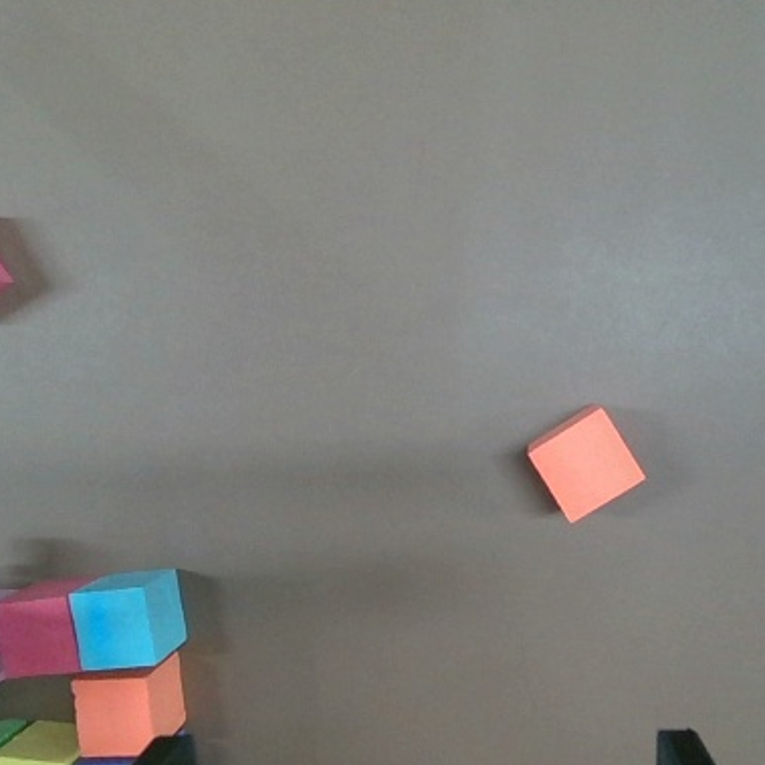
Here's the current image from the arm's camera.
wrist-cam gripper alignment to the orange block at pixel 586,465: 89 mm right; 11 mm up
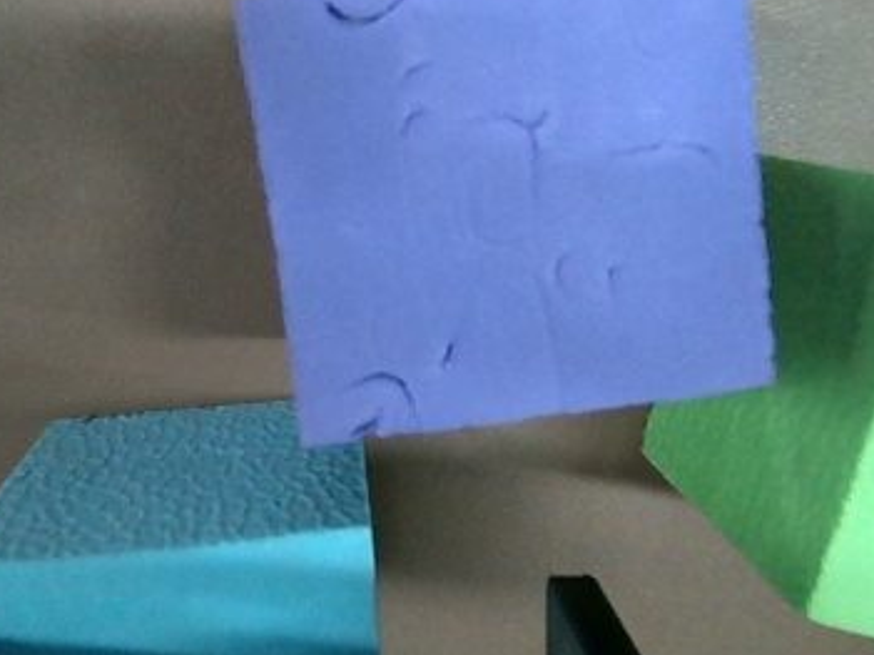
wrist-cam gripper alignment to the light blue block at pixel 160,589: 12 mm left; 18 mm up
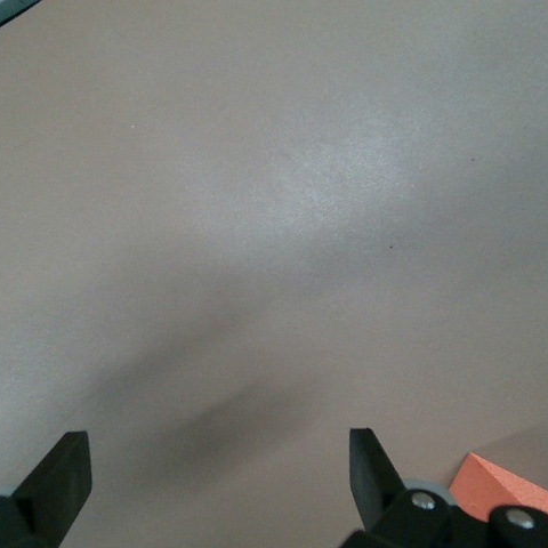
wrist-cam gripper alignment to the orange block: 153 mm right; 79 mm down
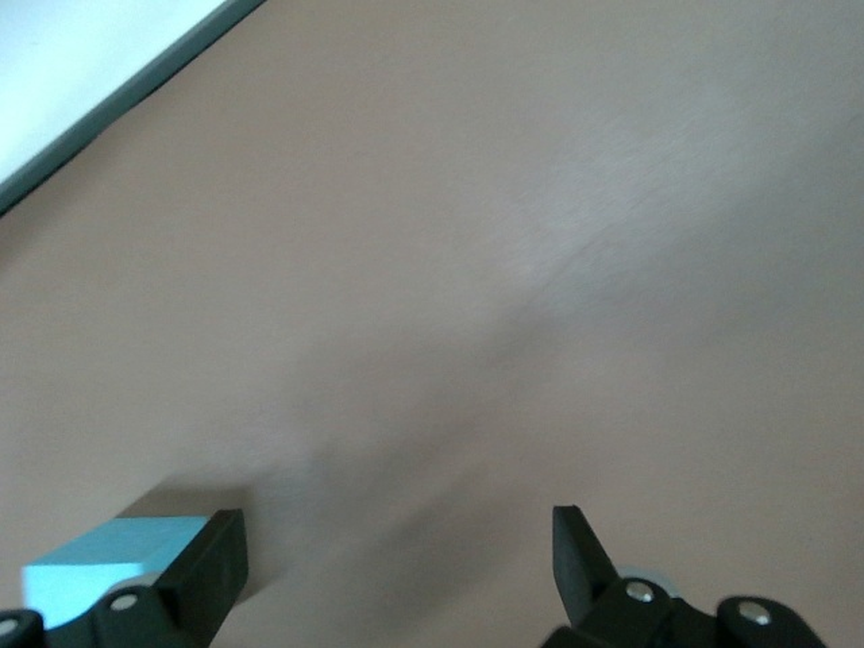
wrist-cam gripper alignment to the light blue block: 143 mm left; 64 mm down
